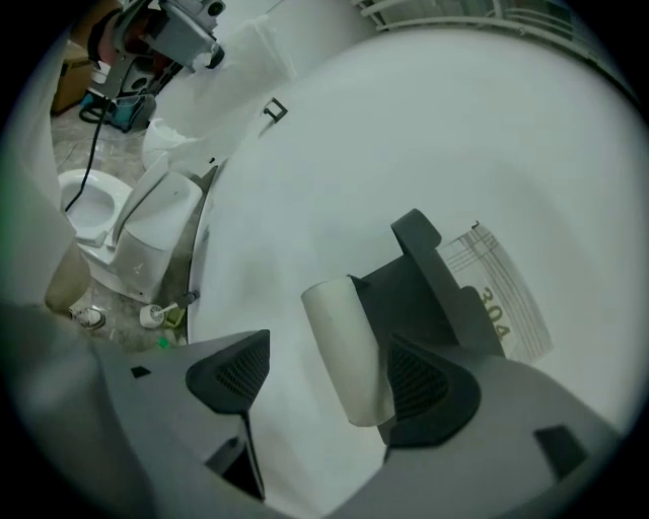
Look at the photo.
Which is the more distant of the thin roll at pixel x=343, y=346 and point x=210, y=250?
Point x=210, y=250 is farther.
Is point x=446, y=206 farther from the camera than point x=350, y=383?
yes
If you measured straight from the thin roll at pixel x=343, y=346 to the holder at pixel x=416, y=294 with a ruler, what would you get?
Approximately 107 mm.
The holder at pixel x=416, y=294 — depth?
Roughly 151 mm.
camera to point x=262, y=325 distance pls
I'd say 278 mm.
